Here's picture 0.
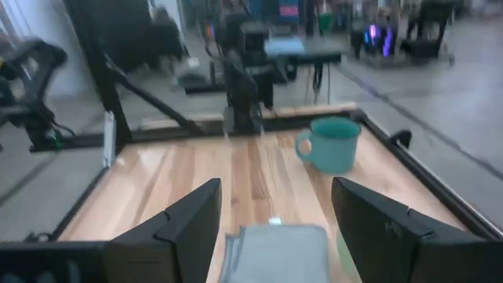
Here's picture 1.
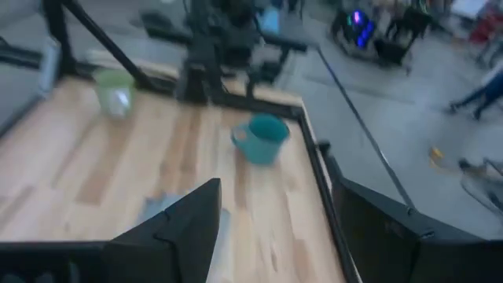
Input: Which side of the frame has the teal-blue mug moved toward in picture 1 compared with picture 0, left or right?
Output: left
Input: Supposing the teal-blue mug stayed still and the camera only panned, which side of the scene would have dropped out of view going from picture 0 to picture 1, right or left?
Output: left
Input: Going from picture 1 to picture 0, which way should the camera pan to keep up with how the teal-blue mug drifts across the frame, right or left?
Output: right
